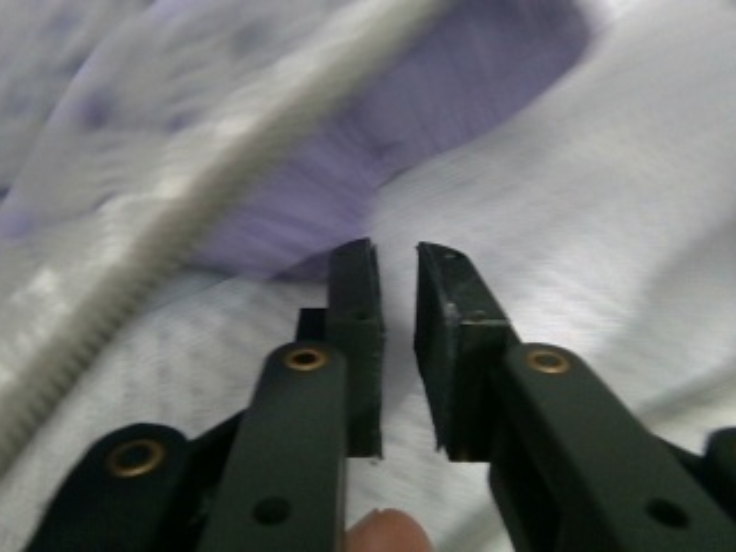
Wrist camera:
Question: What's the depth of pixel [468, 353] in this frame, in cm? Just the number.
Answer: 8.0

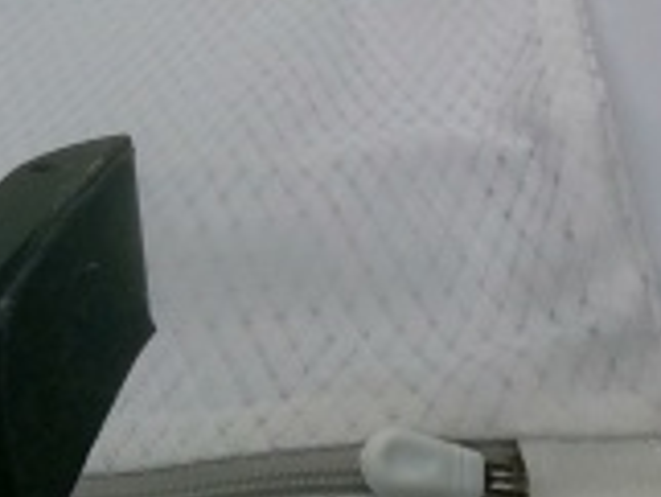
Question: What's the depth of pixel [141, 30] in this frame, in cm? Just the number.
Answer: 25.3

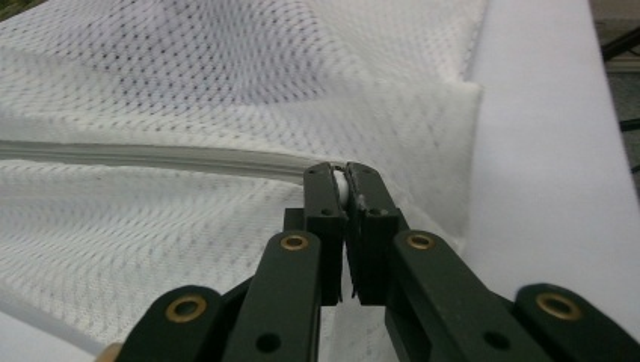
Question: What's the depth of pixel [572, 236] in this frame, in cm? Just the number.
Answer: 14.1

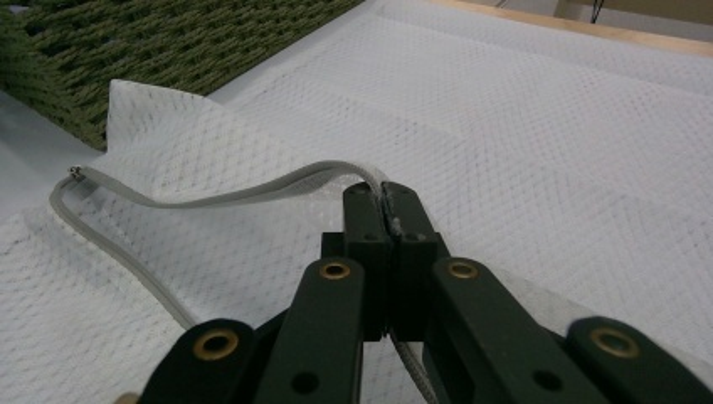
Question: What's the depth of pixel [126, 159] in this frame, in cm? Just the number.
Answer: 22.5

